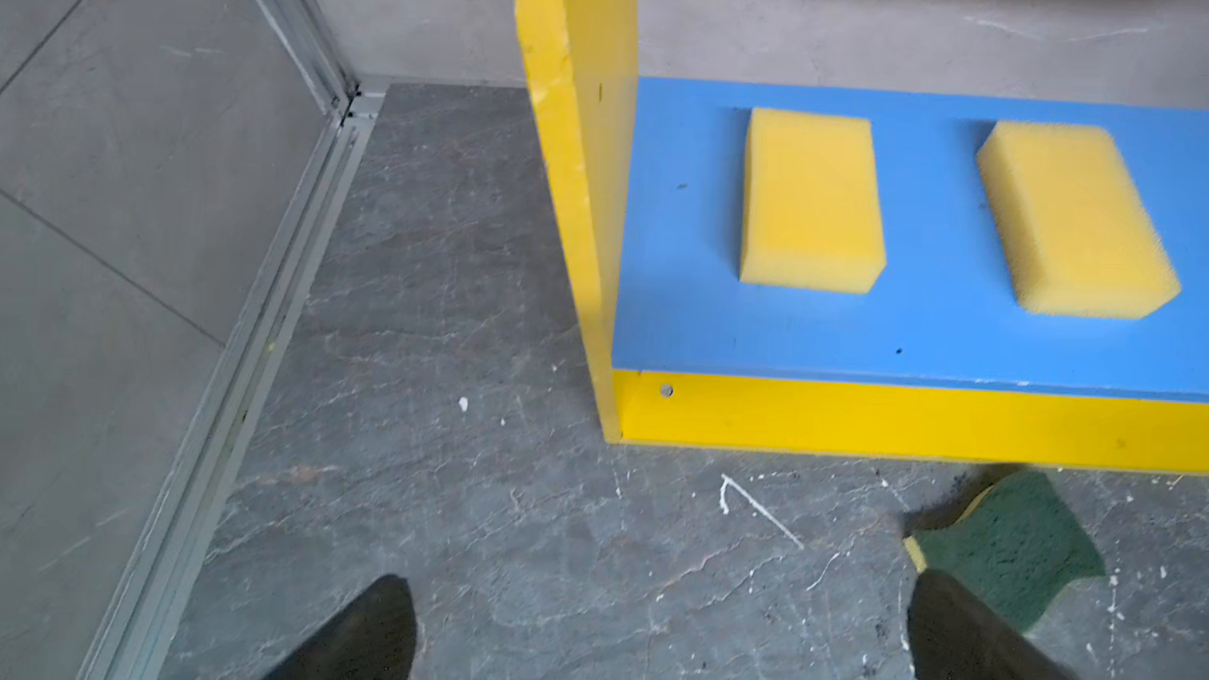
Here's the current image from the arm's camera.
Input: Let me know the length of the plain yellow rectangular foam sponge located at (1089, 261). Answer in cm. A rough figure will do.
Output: 11 centimetres
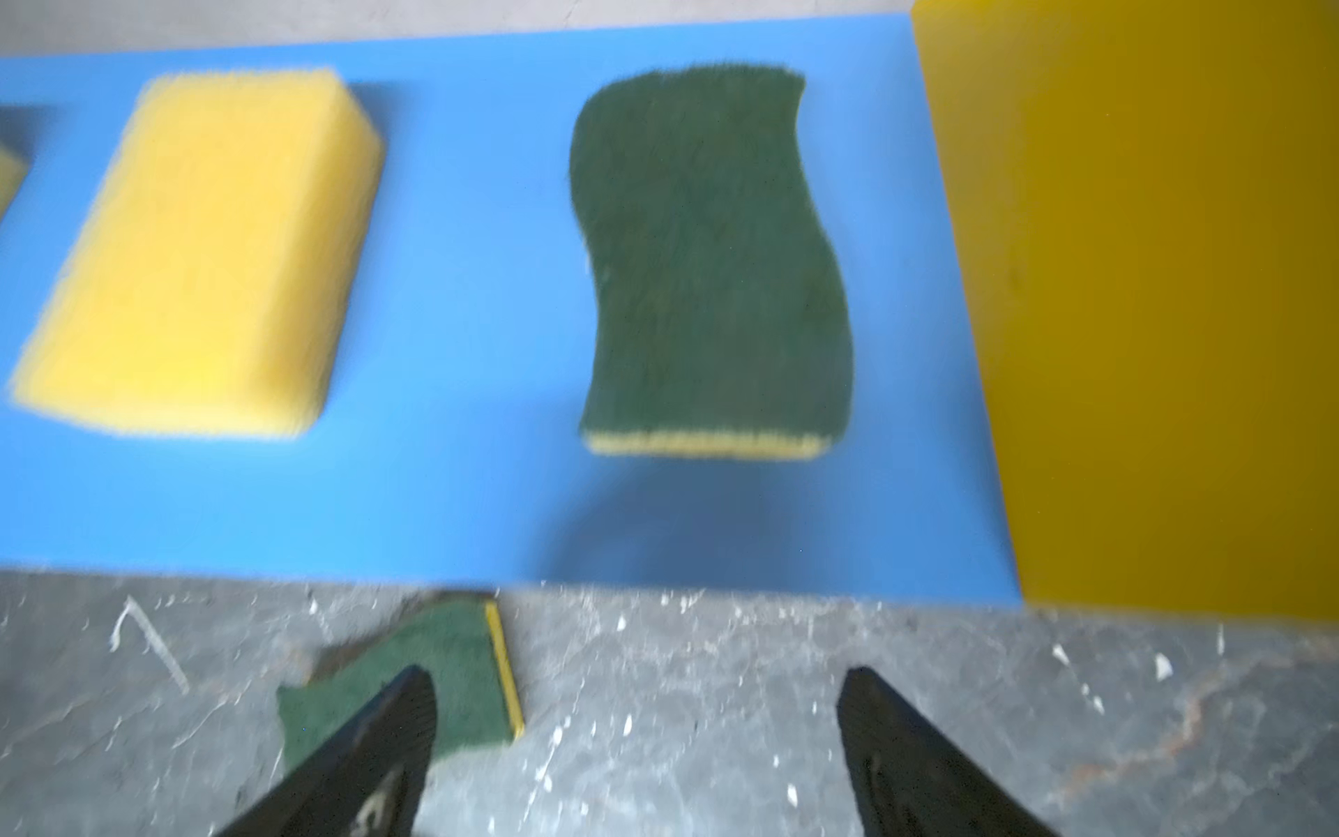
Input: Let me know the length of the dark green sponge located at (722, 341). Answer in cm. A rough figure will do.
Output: 11 centimetres
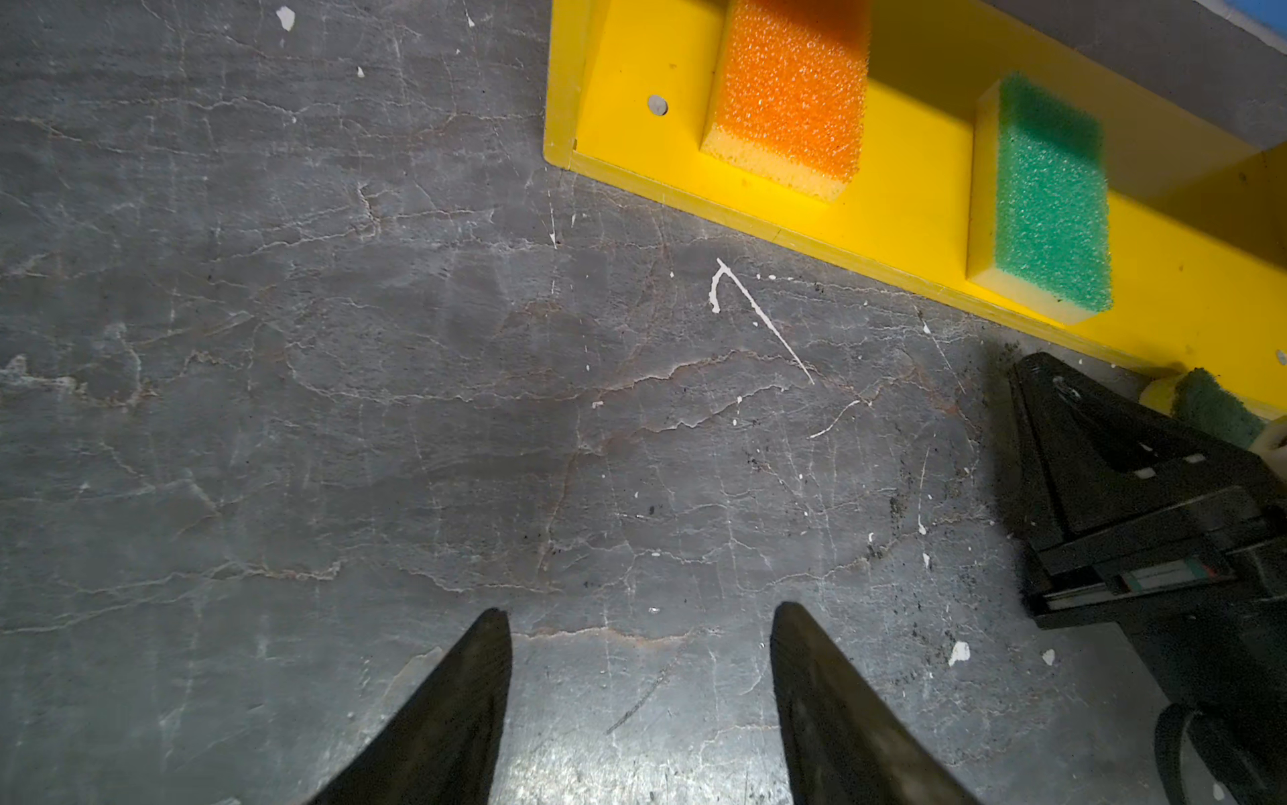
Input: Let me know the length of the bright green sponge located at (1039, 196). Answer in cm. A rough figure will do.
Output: 12 centimetres
